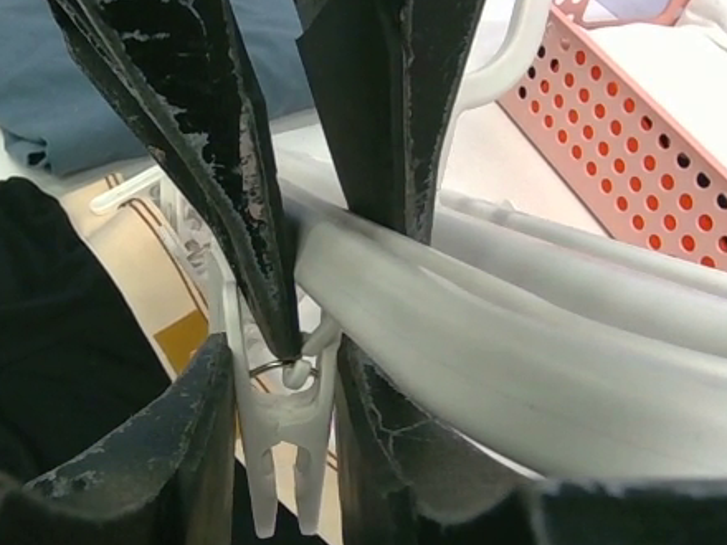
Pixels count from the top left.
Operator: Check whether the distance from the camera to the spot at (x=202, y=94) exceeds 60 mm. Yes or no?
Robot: Yes
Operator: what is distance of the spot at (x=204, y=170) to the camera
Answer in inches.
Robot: 4.0 in
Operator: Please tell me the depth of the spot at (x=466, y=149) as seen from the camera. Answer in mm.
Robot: 457 mm
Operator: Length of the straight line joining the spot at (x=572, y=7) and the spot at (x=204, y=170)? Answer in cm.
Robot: 44.3 cm
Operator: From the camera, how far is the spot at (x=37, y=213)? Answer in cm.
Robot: 32.9 cm
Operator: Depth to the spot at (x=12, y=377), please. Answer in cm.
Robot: 27.5 cm
